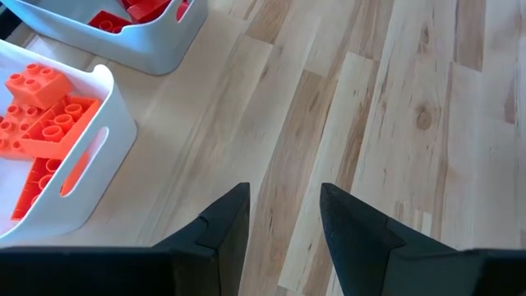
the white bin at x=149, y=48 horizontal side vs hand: Left
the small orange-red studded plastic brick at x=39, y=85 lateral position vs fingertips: 7.9 in left
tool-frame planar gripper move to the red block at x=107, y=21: 7.0 in left / 3.5 in up
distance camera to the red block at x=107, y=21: 11.0 in
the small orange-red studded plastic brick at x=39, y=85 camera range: 8.7 in
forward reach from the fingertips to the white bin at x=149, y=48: 6.5 in
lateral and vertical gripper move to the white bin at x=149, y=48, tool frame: 4.7 in left / 2.4 in up
